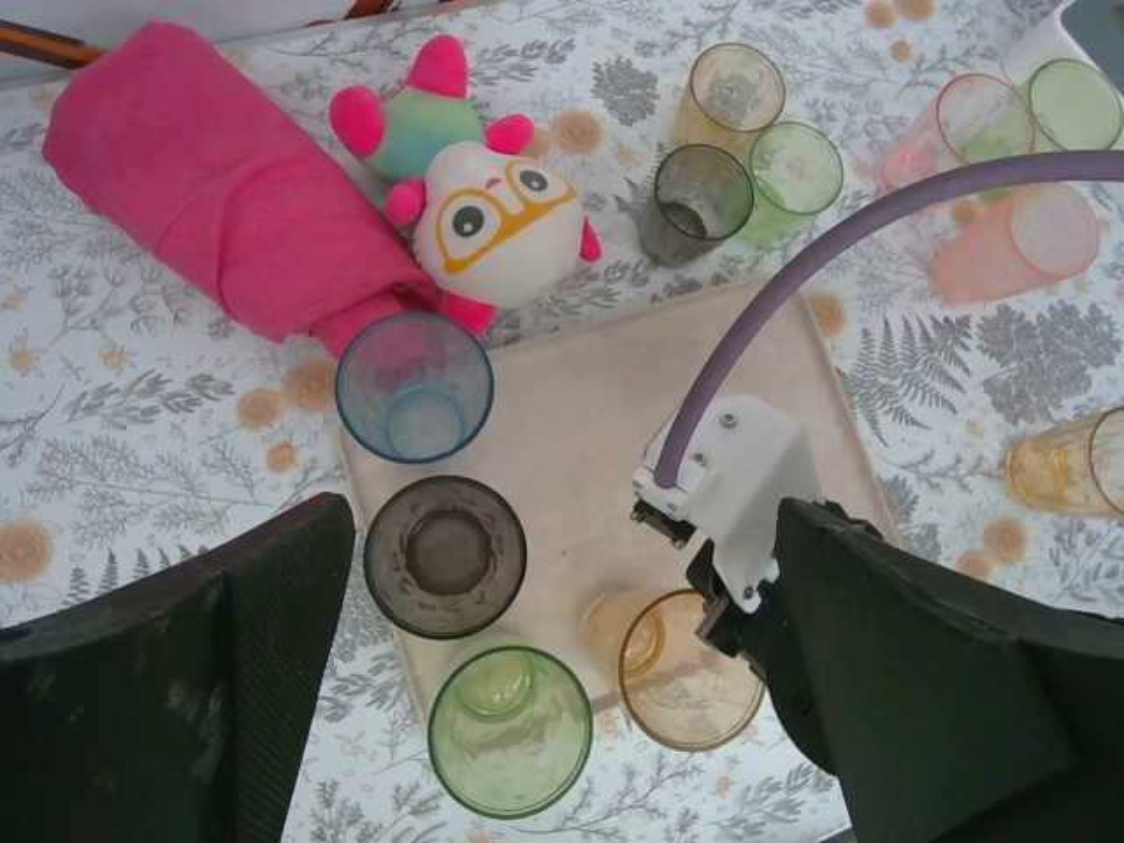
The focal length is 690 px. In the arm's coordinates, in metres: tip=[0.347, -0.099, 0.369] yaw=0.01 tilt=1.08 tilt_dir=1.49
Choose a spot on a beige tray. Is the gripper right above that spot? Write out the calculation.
Beige tray: pixel (580, 394)
Going straight down, the gripper lands at: (499, 545)
Offset right in the picture: about 0.065 m
Offset up in the picture: about 0.116 m
Picture right, in the arm's axes = (cos(yaw), sin(yaw)) = (cos(0.01), sin(0.01)) = (1.000, 0.010)
Picture up, in the arm's axes = (-sin(yaw), cos(yaw)) = (-0.010, 1.000)
Move = offset right * picture right + offset up * picture up = 0.065 * (1.000, 0.010) + 0.116 * (-0.010, 1.000) = (0.064, 0.117) m
New position = tip + move = (0.347, -0.099) + (0.064, 0.117) = (0.411, 0.018) m
Length of the move = sqrt(0.064^2 + 0.117^2) = 0.133 m
Lined up (within 0.02 m)? 0.133 >= 0.02, so no
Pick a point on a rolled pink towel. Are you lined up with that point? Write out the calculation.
Rolled pink towel: pixel (213, 174)
Going straight down, the gripper lands at: (499, 545)
Offset right in the picture: about -0.186 m
Offset up in the picture: about 0.233 m
Picture right, in the arm's axes = (cos(yaw), sin(yaw)) = (cos(0.01), sin(0.01)) = (1.000, 0.010)
Picture up, in the arm's axes = (-sin(yaw), cos(yaw)) = (-0.010, 1.000)
Move = offset right * picture right + offset up * picture up = -0.186 * (1.000, 0.010) + 0.233 * (-0.010, 1.000) = (-0.188, 0.231) m
New position = tip + move = (0.347, -0.099) + (-0.188, 0.231) = (0.159, 0.132) m
Length of the move = sqrt((-0.188)^2 + 0.231^2) = 0.298 m
Lined up (within 0.02 m)? 0.298 >= 0.02, so no
